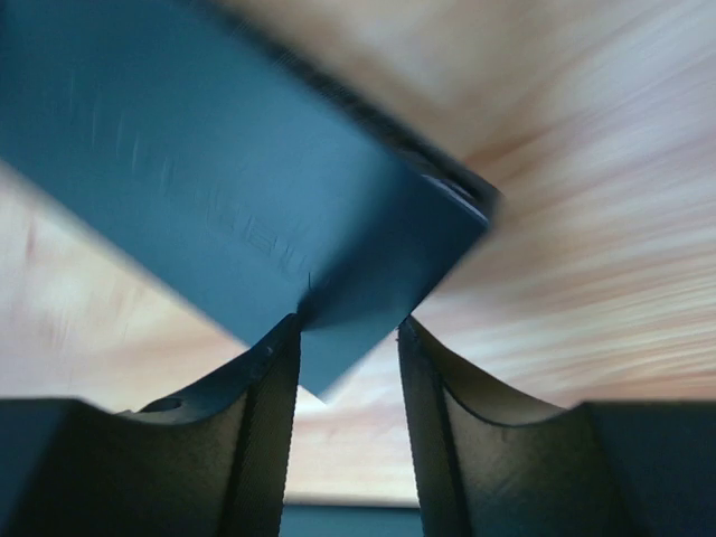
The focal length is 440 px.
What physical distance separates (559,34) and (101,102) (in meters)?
0.124

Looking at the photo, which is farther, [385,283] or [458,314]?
[458,314]

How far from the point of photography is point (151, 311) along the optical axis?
21.9cm

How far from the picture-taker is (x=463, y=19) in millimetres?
108

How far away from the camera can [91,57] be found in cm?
11.7

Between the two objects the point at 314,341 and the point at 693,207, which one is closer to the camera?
the point at 693,207

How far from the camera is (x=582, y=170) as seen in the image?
0.117 metres

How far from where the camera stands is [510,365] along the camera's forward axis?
160mm

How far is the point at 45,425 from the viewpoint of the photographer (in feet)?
0.106

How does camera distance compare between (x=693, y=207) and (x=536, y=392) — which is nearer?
(x=693, y=207)

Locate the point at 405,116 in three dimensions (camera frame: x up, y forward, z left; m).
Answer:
(0.044, 0.126, -0.015)

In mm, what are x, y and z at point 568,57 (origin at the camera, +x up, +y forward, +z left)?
(51, 105, -53)

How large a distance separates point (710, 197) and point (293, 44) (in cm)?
12.0

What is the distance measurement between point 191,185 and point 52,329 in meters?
0.206

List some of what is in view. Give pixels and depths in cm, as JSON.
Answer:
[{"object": "box", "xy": [224, 169], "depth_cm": 11.8}]

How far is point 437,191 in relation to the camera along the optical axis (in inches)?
4.07

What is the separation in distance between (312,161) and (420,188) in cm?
2.8

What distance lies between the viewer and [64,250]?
21.7cm
